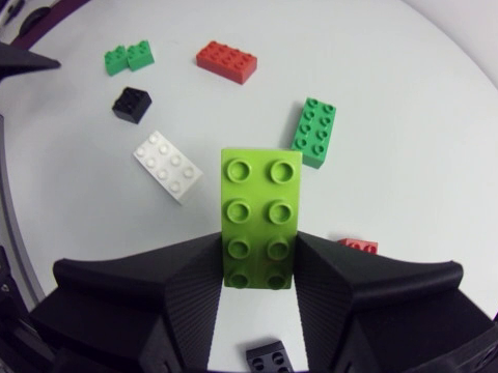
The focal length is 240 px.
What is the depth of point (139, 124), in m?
0.220
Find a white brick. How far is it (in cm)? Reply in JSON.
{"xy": [171, 165], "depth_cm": 18.7}
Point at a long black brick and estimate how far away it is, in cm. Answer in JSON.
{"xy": [273, 355], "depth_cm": 14.5}
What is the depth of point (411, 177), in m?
0.221
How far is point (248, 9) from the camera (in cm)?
30.3
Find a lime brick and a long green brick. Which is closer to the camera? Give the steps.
Lime brick: pixel (261, 211), depth ≈ 9.7 cm
Long green brick: pixel (314, 132), depth ≈ 20.7 cm
Compare the depths: 9.7 < 20.7
Closer to the camera: lime brick
